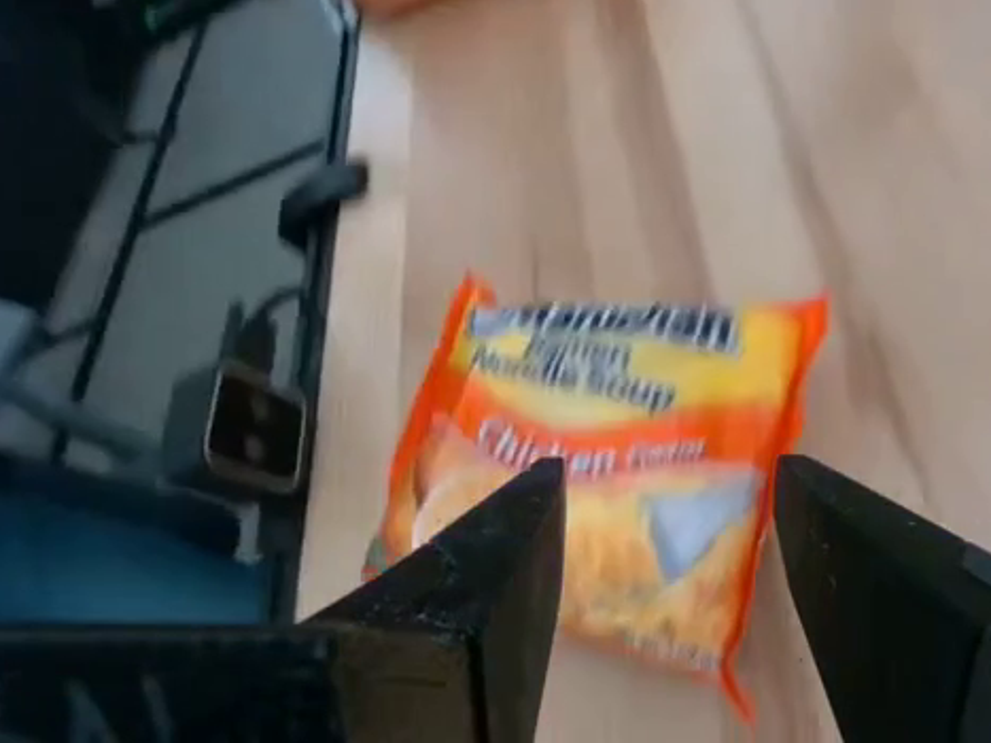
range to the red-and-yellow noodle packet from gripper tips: 102 millimetres
